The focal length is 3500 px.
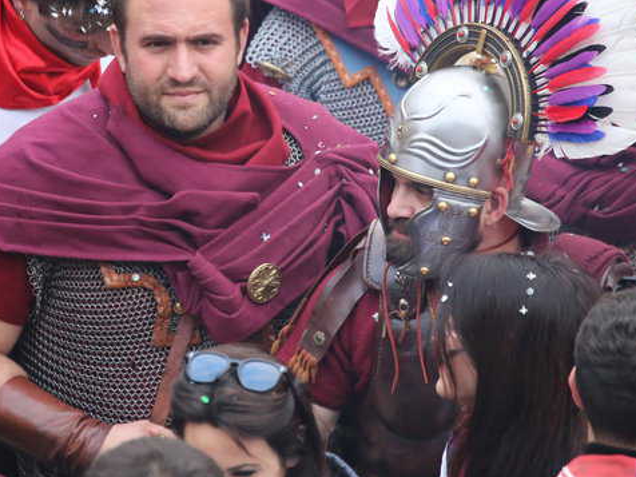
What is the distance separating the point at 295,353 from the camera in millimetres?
8682

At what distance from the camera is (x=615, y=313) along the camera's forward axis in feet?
23.1

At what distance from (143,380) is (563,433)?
1424mm

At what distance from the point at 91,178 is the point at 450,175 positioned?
90cm

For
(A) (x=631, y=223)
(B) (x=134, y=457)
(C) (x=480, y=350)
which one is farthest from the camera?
(A) (x=631, y=223)

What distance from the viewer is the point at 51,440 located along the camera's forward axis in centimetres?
846

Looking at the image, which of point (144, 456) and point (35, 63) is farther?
point (35, 63)

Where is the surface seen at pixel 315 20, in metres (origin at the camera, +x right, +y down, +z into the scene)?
(-0.01, -0.72, 11.61)

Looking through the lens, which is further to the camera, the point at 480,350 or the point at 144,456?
the point at 480,350

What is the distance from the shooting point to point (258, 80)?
11.5 meters

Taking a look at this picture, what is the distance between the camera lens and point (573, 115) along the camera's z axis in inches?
341

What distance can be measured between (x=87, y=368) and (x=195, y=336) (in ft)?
0.97

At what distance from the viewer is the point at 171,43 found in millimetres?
8804

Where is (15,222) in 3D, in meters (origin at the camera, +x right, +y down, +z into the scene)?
(-0.74, -0.04, 8.60)

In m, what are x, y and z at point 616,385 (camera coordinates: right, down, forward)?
(0.59, 0.29, 6.93)

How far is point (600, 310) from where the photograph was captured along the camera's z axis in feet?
23.3

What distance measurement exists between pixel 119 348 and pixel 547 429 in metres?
1.44

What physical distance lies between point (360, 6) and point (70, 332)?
3.08 metres

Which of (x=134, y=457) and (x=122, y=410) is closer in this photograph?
(x=134, y=457)

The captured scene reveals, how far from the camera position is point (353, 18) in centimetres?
1156

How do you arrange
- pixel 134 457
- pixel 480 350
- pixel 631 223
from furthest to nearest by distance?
pixel 631 223
pixel 480 350
pixel 134 457

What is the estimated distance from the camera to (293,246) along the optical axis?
28.9 ft

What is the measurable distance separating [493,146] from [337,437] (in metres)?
0.91
